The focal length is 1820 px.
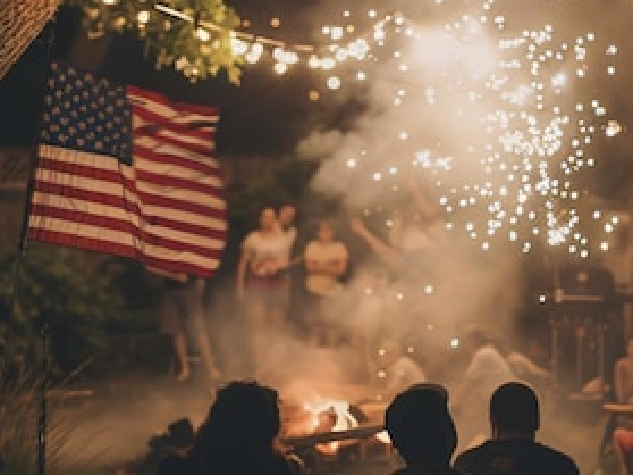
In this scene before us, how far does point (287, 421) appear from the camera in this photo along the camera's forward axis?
15012 mm

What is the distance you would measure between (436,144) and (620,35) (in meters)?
8.65

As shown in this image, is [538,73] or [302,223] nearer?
[538,73]

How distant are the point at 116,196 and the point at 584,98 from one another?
30.9 feet

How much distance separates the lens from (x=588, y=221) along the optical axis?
792 inches

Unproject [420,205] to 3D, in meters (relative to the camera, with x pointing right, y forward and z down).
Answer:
(1.10, 19.21, -0.34)

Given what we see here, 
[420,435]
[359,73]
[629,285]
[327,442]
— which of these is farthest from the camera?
[629,285]

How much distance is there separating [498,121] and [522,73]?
0.51 m

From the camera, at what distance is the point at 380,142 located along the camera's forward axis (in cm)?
2078

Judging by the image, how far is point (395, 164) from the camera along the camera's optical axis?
65.6ft

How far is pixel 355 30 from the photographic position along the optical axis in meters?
15.8

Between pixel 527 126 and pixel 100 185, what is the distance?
6949 millimetres

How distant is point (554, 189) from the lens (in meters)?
17.6

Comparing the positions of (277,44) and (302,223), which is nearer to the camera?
(277,44)

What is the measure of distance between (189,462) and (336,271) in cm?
1274

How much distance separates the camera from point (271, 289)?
19.3 meters

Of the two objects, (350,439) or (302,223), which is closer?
(350,439)

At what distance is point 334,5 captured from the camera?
2874cm

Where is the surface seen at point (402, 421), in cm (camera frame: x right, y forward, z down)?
(28, 595, 60)

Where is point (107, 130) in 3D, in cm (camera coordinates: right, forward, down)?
(-121, 1055, -62)

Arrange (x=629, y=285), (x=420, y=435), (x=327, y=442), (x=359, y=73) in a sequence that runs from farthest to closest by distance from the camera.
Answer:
1. (x=629, y=285)
2. (x=359, y=73)
3. (x=327, y=442)
4. (x=420, y=435)

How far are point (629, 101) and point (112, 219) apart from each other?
16.1 m

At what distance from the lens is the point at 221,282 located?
22179mm
